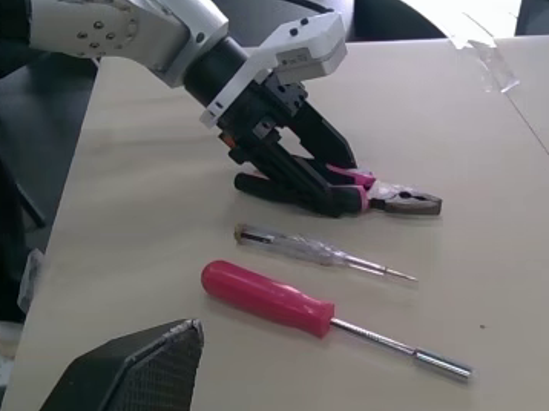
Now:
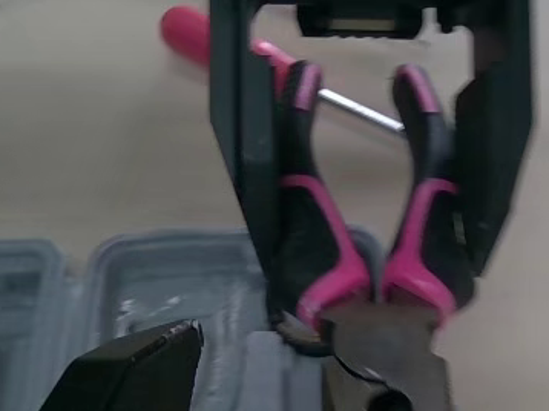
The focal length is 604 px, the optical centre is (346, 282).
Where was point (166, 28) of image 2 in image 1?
[208, 278]
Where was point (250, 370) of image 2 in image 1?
out of view
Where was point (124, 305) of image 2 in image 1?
out of view
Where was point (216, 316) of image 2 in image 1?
out of view
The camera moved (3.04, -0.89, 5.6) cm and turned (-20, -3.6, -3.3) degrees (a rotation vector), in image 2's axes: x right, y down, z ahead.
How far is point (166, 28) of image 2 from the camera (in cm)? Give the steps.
In image 1: (208, 278)
Lens distortion: small
Without the rotation = (208, 278) rotated by (20, 3.6, 3.3) degrees = (247, 52)
Parallax in x = 247 − 166 = 81 px
Pixels from centre = 247 − 346 = -99 px
Depth = (focal length × move right − pixels from centre × move ahead) ÷ parallax = (604 × 3.04 − (-99) × 5.6) ÷ 81 = (1836.16 − (-554.4)) ÷ 81 = 2390.56 ÷ 81 = 29.5 cm
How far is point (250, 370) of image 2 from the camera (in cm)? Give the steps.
In image 1: out of view, so can't triangulate
Depth by eye ≈ 22.3 cm
